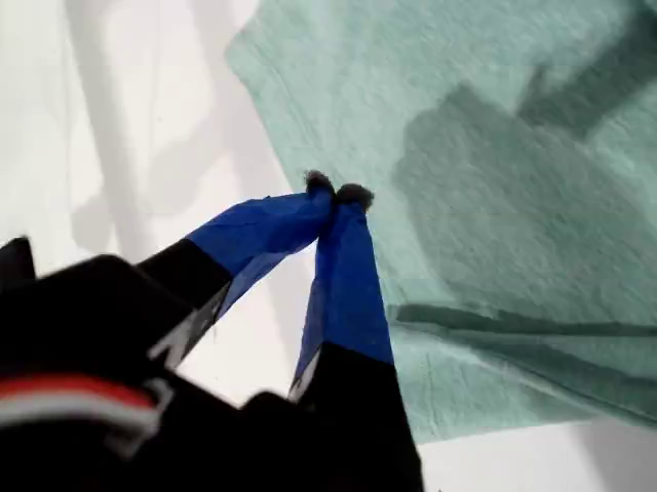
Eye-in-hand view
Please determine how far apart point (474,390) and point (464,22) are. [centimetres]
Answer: I get 13.6 centimetres.
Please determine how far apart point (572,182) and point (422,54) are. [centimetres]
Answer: I get 7.3 centimetres.
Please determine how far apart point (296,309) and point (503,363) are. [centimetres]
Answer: I get 11.8 centimetres.
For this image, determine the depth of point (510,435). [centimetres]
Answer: Roughly 18.7 centimetres.
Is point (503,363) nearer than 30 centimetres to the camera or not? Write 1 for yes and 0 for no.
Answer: 1
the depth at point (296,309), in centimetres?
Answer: Roughly 26.8 centimetres.
